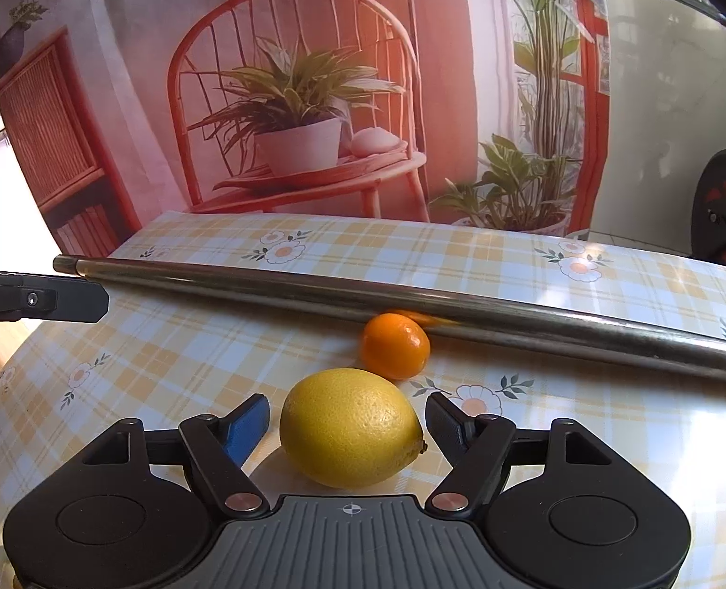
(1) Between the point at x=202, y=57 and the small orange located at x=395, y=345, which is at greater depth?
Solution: the point at x=202, y=57
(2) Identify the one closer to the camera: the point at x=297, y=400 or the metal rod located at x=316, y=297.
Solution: the point at x=297, y=400
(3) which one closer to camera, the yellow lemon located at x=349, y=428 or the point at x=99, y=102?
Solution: the yellow lemon located at x=349, y=428
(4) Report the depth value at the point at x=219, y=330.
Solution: about 25.6 centimeters
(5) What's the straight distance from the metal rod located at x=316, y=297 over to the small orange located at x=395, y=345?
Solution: about 7.3 centimeters
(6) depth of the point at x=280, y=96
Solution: about 48.1 centimeters
